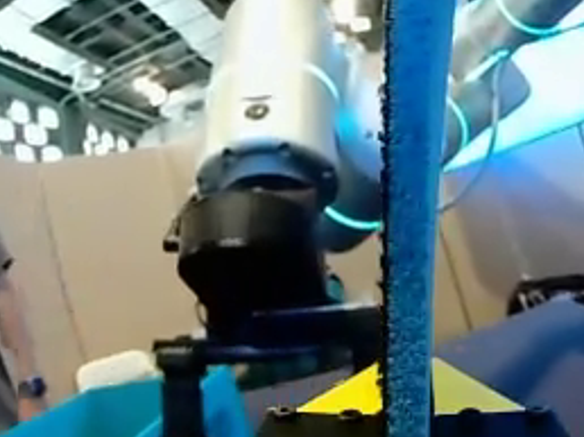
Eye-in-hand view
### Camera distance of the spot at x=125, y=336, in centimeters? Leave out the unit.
247.0

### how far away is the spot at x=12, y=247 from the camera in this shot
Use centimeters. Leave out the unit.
208.5

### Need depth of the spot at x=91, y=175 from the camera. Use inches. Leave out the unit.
100.6

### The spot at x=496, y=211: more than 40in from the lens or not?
Yep

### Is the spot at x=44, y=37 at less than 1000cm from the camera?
Yep

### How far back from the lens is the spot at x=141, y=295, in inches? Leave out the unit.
101.5

